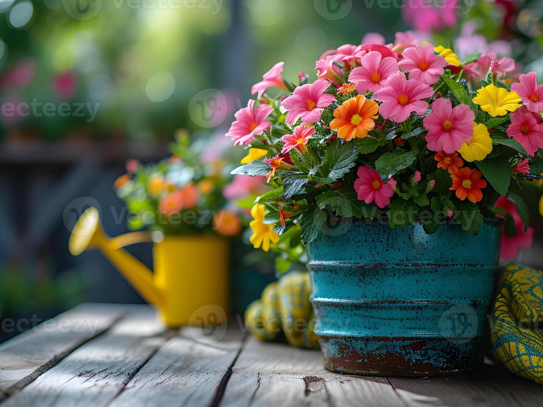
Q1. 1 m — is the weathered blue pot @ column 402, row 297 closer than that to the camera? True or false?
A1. true

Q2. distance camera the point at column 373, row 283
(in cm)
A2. Approximately 82.2 cm.

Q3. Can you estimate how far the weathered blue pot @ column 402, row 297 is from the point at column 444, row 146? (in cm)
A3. Approximately 16.0 cm.

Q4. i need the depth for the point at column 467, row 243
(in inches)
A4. Depth: 32.5 in.

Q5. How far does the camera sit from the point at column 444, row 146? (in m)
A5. 0.766 m or so.

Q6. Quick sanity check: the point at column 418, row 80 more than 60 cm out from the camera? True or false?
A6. true

